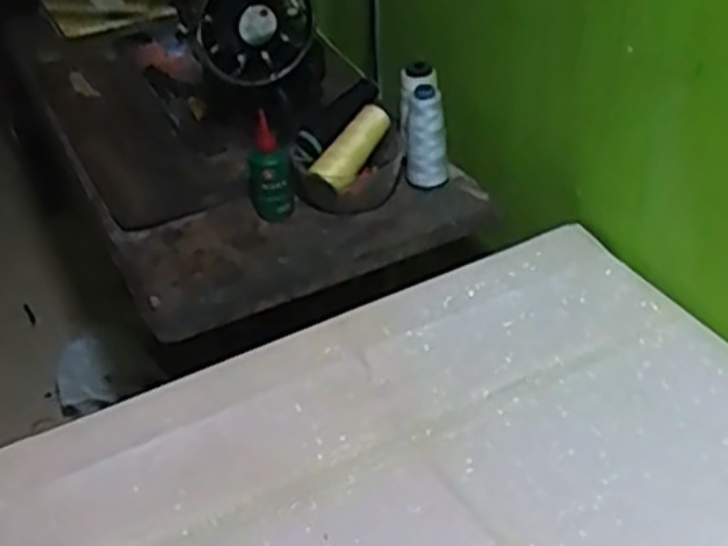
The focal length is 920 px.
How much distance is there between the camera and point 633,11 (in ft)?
2.645

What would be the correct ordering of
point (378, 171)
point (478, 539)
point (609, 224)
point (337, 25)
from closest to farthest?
point (478, 539)
point (609, 224)
point (378, 171)
point (337, 25)

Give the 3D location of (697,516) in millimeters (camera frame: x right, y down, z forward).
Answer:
(243, 178, 663)

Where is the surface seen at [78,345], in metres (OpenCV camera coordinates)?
(-0.542, 0.138, 1.759)

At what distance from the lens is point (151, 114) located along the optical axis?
3.964 ft

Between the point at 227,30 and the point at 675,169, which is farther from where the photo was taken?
the point at 227,30

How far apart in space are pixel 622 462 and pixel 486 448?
10.5 centimetres

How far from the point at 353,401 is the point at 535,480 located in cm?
16.9

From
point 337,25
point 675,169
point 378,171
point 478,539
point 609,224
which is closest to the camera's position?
point 478,539

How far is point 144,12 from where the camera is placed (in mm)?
1507

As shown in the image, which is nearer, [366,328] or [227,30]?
[366,328]

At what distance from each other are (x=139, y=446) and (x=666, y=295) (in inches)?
19.44

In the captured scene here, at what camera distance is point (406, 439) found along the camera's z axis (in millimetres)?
750

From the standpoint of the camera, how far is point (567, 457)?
715mm

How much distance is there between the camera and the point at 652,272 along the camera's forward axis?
0.887 m

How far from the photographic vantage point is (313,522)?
0.690 metres

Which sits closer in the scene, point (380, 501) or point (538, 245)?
point (380, 501)

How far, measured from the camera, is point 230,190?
104.9cm

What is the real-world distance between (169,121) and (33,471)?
1.839 feet

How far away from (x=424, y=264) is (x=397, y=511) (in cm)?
33.2

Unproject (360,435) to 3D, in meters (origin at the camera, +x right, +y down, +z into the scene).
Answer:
(-0.003, 0.133, 0.755)

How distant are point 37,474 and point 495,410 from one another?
0.368 meters

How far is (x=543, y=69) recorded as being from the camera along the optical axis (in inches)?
37.71
